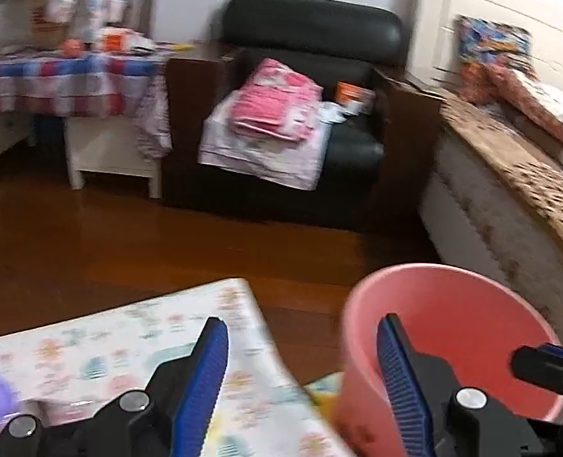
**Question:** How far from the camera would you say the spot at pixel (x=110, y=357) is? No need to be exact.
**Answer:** ~0.3 m.

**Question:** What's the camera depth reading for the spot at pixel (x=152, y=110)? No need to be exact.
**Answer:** ~1.2 m.

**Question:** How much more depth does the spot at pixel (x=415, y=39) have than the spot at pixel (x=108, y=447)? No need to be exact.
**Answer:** ~1.5 m.

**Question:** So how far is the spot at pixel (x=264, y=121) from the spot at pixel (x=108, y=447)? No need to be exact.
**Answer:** ~1.2 m.

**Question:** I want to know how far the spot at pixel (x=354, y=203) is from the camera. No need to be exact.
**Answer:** ~1.4 m.

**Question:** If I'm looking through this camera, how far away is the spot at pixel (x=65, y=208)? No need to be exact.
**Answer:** ~1.4 m.

